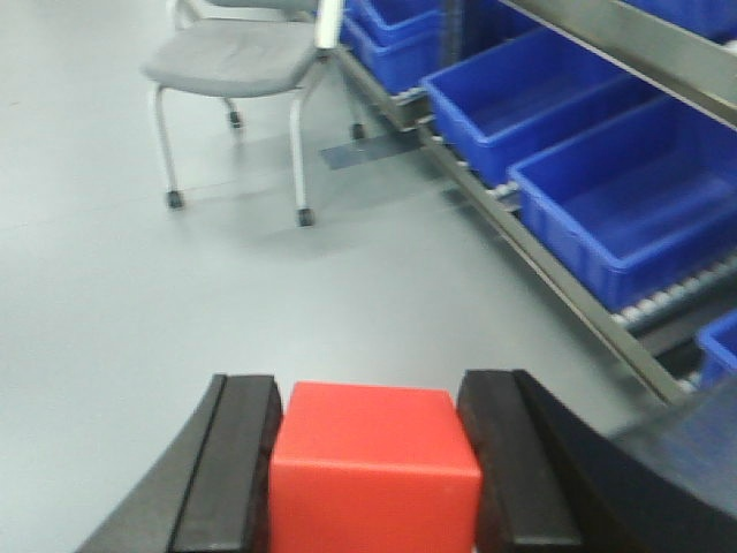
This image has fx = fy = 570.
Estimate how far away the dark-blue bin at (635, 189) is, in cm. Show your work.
Real span ~ 36.0 cm
Opposite edges: (604, 124), (678, 278)
Apparent span = sqrt((678 - 604)**2 + (278 - 124)**2) = 171 px
Depth = focal length * real span / apparent span = 570 * 36.0 / 171 = 120.0 cm
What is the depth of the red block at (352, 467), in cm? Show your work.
Real span ~ 3.4 cm
Opposite edges: (271, 467), (478, 467)
Apparent span = 478 - 271 = 207 px
Depth = focal length * real span / apparent span = 570 * 3.4 / 207 = 9.4 cm
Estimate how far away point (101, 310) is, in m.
1.480
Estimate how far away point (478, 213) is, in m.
1.671
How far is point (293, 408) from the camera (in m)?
0.111
